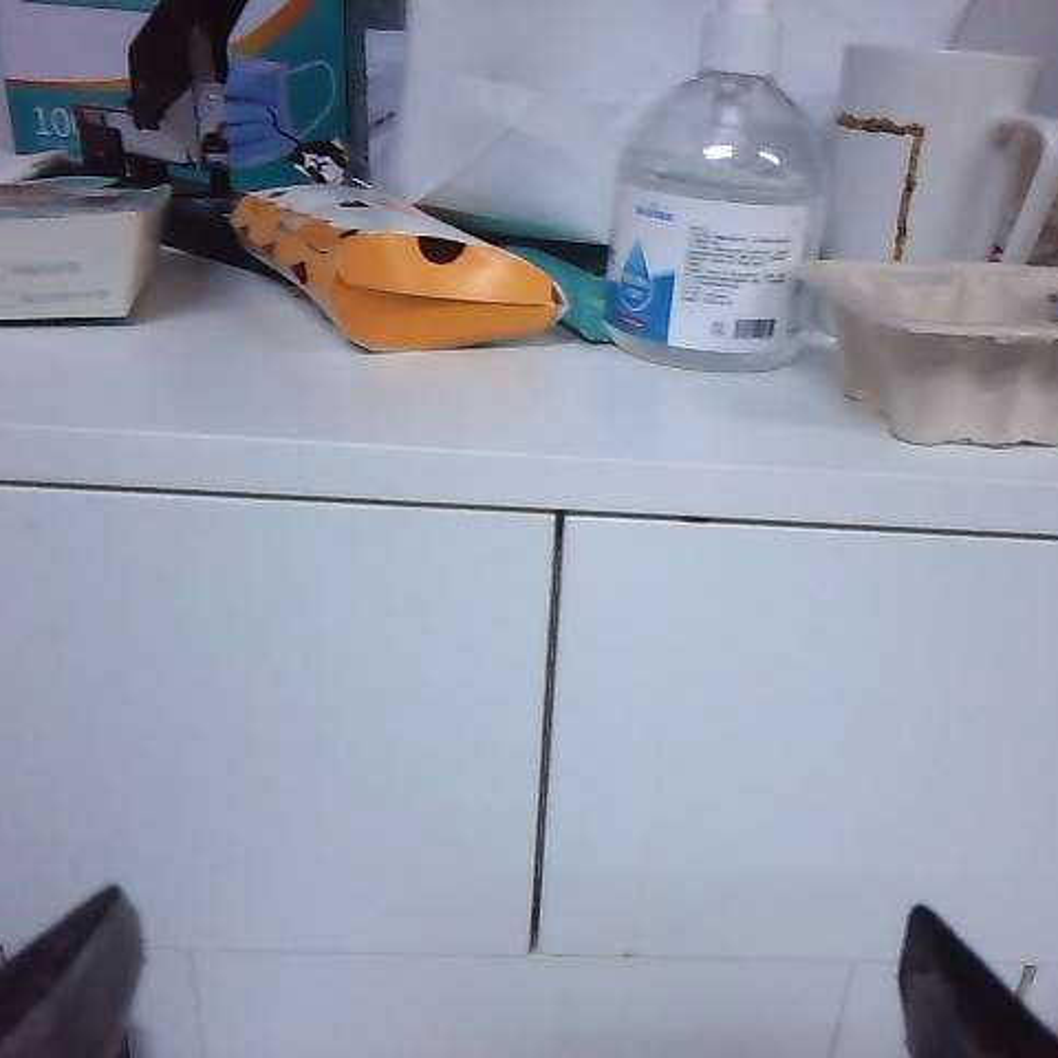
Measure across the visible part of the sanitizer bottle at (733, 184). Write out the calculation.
Real size ≈ 7.7 cm
Edge pixels: (617, 172), (818, 193)
Size in the image = √((818 - 617)² + (193 - 172)²) = 202 px
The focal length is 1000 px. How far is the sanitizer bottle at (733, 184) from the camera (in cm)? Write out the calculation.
Depth = focal length · real size / size in the image = 1000 · 7.7 / 202 = 38.1 cm
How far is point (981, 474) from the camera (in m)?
0.32
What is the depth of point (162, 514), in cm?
30.0
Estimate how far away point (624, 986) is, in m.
0.39
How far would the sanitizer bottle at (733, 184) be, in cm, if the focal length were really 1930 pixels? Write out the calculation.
Depth = focal length · real size / size in the image = 1930 · 7.7 / 202 = 73.6 cm
